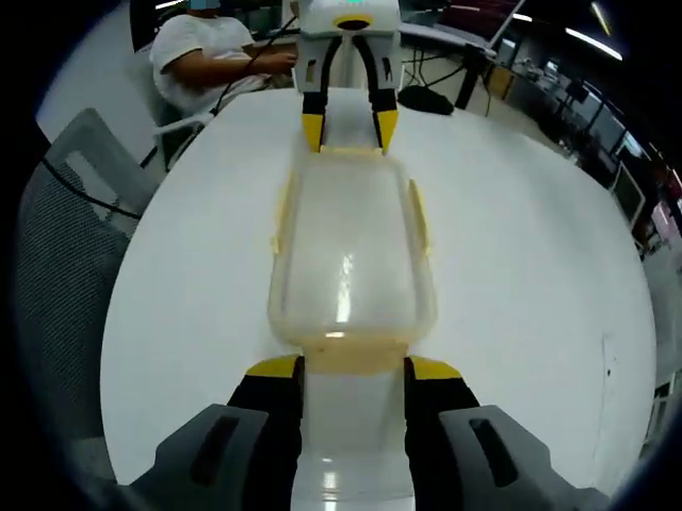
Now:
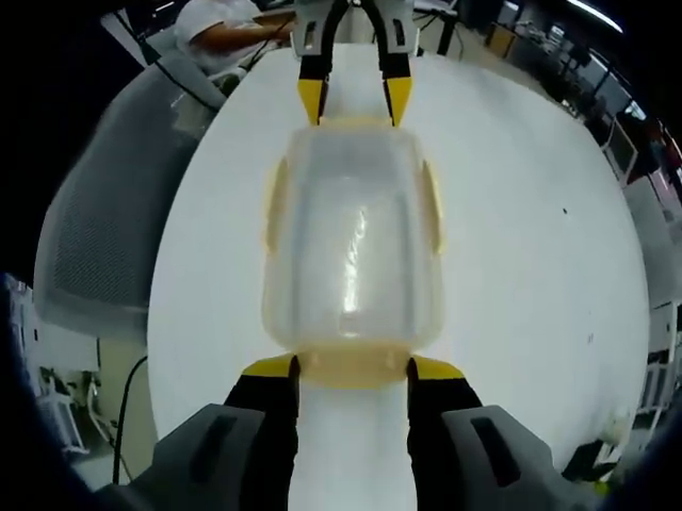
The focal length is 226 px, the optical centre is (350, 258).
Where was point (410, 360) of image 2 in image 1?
on the gripper
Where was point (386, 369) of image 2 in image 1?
moved
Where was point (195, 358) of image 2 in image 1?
out of view
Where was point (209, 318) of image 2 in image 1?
out of view
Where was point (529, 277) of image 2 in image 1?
out of view
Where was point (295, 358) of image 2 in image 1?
on the gripper
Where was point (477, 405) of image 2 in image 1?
on the gripper
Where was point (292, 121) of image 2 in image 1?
[227, 296]
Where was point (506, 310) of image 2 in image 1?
out of view
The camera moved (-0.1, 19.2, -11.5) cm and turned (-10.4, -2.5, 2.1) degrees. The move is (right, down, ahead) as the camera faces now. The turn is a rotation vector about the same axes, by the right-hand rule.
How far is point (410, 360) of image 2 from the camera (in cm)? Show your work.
Match in image 1: it moves with the camera, so can't triangulate
Depth ≈ 10.8 cm
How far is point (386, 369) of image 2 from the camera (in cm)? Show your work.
Match in image 1: it moved, so can't triangulate
Depth ≈ 11.3 cm
